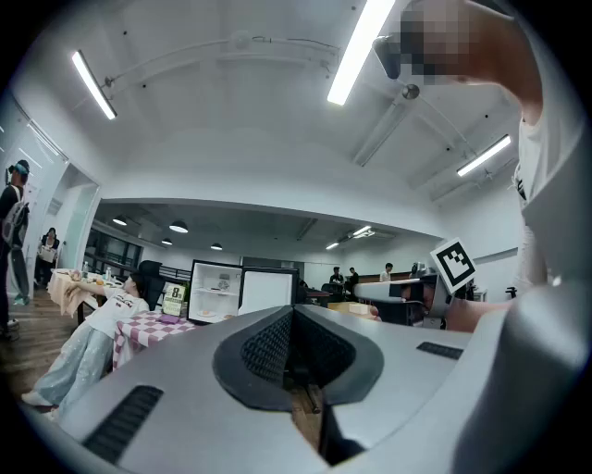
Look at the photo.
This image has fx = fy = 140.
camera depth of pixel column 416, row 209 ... 101.1 inches
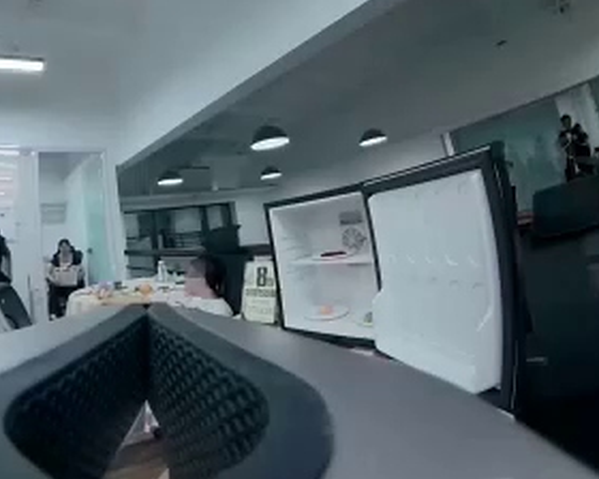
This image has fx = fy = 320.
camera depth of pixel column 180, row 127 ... 107.2 inches
